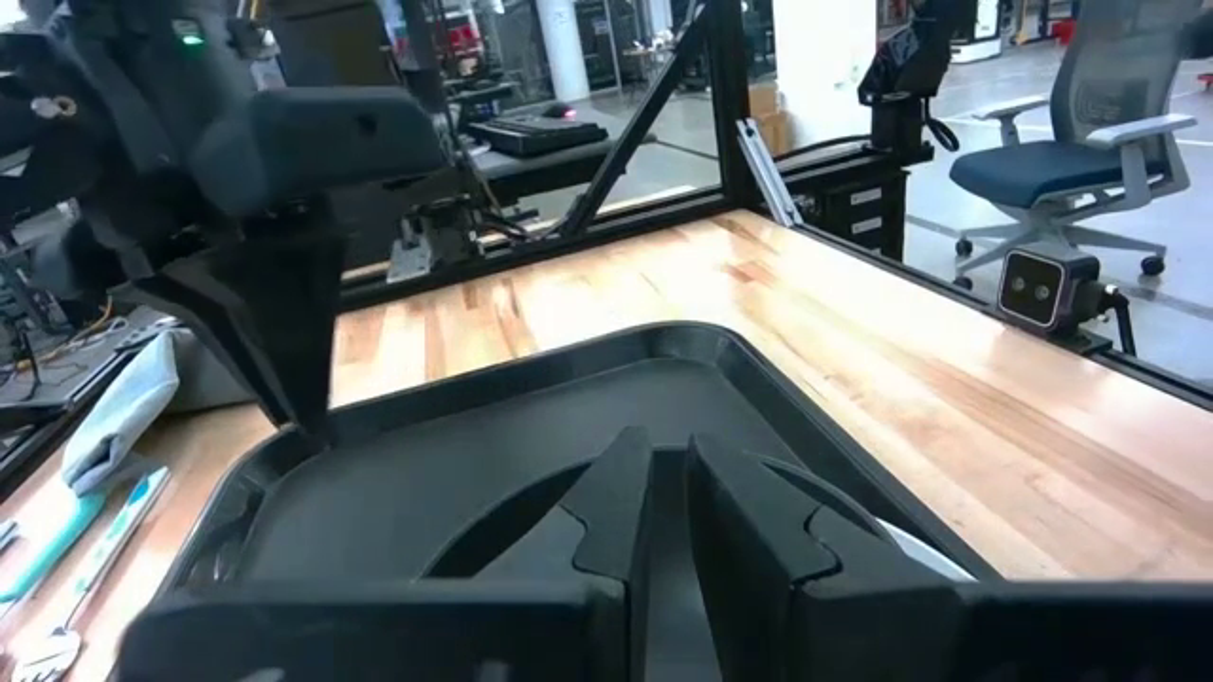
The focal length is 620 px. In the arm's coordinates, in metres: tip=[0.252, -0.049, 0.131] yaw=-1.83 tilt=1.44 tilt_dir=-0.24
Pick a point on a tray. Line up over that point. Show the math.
Tray: at (567, 379)
Spot straight below the gripper: below the image
Gap right in the image ≈ -0.072 m
Gap up in the image ≈ 0.312 m
Image right, in the arm's axes = (cos(yaw), sin(yaw)) = (cos(-1.83), sin(-1.83)) = (-0.256, -0.967)
Image up, in the arm's axes = (-sin(yaw), cos(yaw)) = (0.967, -0.256)
Move = gap right × image right + gap up × image up = -0.072 × (-0.256, -0.967) + 0.312 × (0.967, -0.256) = (0.320, -0.010) m
Target = tip + move = (0.252, -0.049) + (0.320, -0.010) = (0.572, -0.059) m
Length of the move = √(0.320² + (-0.010)²) = 0.320 m
Lined up before the move (within 0.02 m)? 0.320 ≥ 0.02, so no
